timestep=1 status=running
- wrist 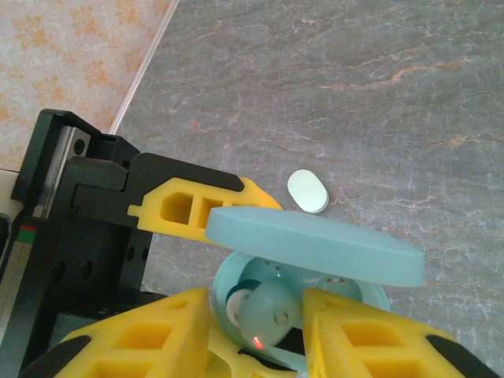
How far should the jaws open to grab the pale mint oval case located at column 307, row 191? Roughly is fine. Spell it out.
Four centimetres

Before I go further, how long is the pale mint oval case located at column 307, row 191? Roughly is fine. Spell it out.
Six centimetres

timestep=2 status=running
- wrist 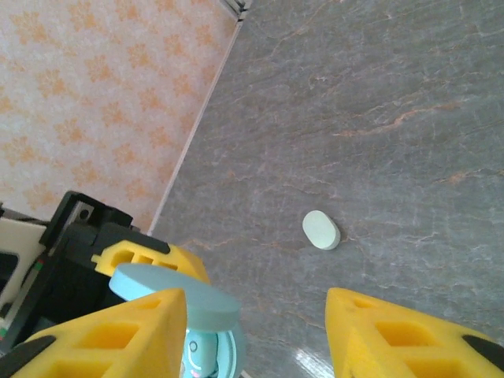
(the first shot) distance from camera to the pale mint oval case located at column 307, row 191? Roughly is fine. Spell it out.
Thirty-nine centimetres

